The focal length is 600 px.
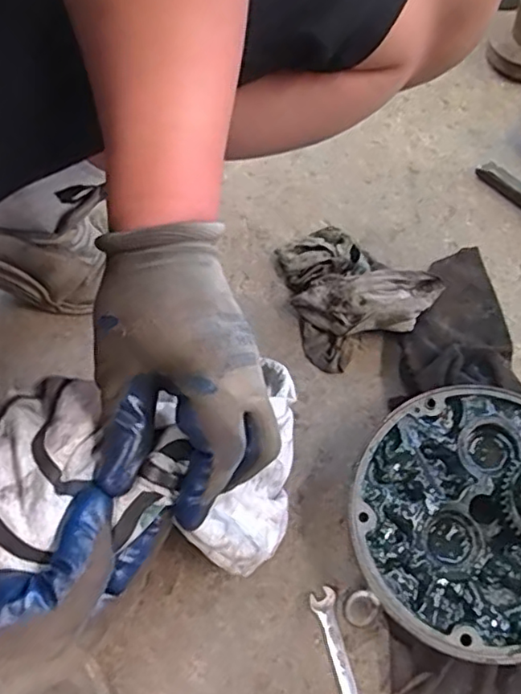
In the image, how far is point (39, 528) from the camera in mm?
304

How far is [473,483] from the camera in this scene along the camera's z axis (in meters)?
0.496

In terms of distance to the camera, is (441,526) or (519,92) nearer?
(441,526)

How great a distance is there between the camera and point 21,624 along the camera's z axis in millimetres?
281

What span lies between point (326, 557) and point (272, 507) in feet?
0.237

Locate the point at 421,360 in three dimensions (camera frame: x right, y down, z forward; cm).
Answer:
(15.8, 1.3, 57.1)

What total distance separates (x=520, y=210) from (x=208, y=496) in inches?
21.14

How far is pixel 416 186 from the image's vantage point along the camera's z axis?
0.705 metres

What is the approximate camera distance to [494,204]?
2.217ft

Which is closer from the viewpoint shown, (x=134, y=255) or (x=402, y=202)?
(x=134, y=255)

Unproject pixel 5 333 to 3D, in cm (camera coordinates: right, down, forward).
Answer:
(-27.1, -1.5, 68.4)

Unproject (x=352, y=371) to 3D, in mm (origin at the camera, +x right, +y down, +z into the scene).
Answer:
(96, 25, 606)

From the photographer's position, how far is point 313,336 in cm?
62.7

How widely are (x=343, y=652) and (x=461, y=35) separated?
0.482 m

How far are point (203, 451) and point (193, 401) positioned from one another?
0.025m

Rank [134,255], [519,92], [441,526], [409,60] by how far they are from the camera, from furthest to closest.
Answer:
[519,92] → [441,526] → [409,60] → [134,255]

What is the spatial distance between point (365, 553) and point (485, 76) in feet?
2.192

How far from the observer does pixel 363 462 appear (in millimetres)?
516

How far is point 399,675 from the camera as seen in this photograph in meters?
0.474

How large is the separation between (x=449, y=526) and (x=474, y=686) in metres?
0.121

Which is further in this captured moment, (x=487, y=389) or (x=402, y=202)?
(x=402, y=202)

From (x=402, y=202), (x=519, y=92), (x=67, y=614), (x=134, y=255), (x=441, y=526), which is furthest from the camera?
(x=519, y=92)

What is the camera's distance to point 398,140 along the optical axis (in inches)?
29.26
